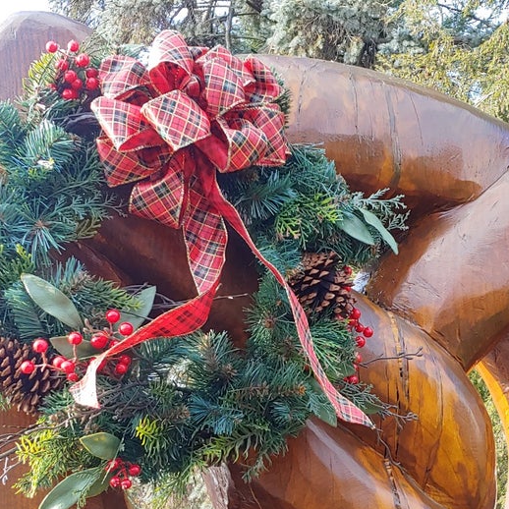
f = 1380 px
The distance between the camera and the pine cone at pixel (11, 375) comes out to 166 centimetres.
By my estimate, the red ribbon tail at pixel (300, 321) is 168 centimetres from the camera.
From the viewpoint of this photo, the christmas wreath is 161 centimetres away.
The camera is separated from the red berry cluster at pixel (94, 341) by 161 centimetres.
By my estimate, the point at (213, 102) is 173 centimetres from the camera.
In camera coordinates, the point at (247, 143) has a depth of 172 centimetres.
